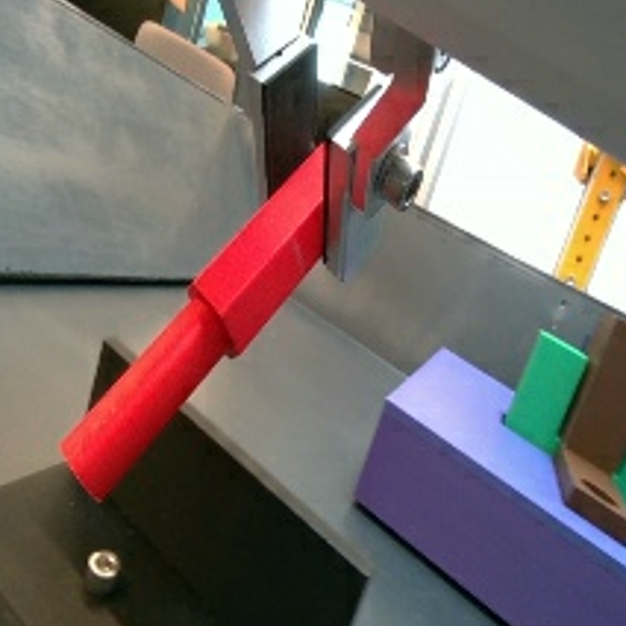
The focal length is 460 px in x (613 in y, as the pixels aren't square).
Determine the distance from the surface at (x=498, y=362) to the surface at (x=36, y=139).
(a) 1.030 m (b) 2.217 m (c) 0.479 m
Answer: (c)
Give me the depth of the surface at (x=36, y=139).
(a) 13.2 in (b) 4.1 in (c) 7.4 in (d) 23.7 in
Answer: (a)
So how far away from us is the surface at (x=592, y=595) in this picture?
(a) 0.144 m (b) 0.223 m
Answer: (b)
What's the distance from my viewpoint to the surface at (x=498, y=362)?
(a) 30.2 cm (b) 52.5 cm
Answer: (b)
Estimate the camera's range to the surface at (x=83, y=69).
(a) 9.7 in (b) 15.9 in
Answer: (b)
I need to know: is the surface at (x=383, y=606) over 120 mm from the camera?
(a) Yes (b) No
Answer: (a)
